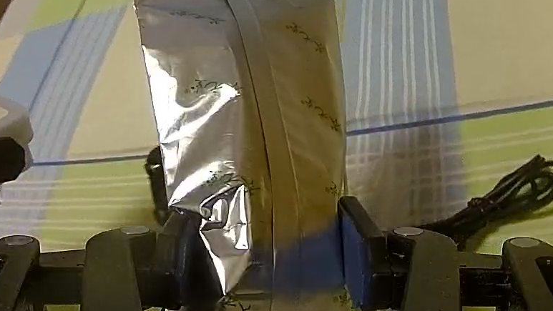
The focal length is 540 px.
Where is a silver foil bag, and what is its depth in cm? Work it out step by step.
Position in the image: (245, 71)
Edges: (164, 169), (344, 159)
Size in the image = sqrt((344 - 164)^2 + (169 - 159)^2) = 180 px
Actual size ≈ 4.5 cm
Depth = focal length * actual size / size in the image = 540 * 4.5 / 180 = 13.5 cm
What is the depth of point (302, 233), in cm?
12.6
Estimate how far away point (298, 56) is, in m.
0.138
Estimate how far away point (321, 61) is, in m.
0.141
